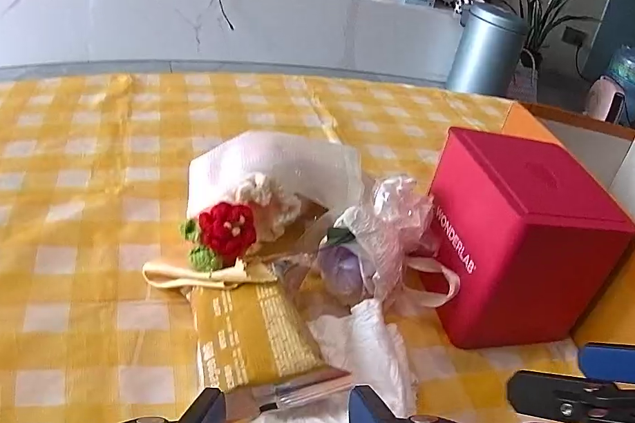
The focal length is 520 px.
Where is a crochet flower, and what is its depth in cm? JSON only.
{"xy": [224, 225], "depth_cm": 30.1}
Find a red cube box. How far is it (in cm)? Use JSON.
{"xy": [532, 237], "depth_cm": 28.5}
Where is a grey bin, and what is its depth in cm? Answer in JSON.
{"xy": [493, 35], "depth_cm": 163.8}
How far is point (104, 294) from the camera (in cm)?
33.2
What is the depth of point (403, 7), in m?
1.707
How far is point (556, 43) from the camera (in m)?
2.183
